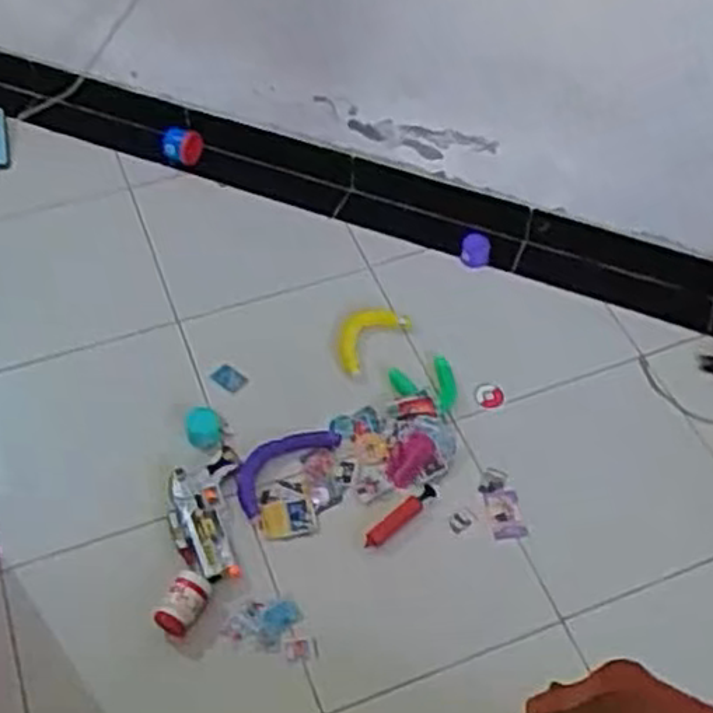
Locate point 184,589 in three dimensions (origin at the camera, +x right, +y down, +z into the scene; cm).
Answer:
(-26.5, 35.7, 150.2)

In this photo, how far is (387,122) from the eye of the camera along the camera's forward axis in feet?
6.153

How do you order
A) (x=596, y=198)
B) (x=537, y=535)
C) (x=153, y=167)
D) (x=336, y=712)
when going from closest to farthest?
(x=336, y=712)
(x=537, y=535)
(x=596, y=198)
(x=153, y=167)

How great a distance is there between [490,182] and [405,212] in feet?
0.642

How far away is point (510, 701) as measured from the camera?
142.5 cm

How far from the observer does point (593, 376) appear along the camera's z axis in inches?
71.39

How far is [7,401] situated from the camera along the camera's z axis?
1.793 metres

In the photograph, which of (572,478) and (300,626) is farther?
(572,478)

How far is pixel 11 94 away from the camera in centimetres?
215.2

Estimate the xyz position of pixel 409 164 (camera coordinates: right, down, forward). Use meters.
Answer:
(0.108, -0.389, 1.955)

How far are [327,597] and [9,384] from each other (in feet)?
2.347

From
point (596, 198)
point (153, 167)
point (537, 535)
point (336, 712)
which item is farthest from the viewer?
point (153, 167)

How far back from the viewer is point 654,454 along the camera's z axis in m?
1.716

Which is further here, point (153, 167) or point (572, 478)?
point (153, 167)

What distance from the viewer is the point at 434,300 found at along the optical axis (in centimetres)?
193.4

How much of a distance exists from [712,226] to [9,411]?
136.7cm

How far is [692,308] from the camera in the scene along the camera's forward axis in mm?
1836

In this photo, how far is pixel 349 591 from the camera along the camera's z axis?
5.109ft

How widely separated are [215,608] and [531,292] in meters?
0.876

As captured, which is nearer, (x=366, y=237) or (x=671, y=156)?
(x=671, y=156)

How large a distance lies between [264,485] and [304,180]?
71.4 cm

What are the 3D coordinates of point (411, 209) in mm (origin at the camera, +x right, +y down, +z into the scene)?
(114, -307, 2015)

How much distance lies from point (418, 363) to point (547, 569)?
16.56 inches
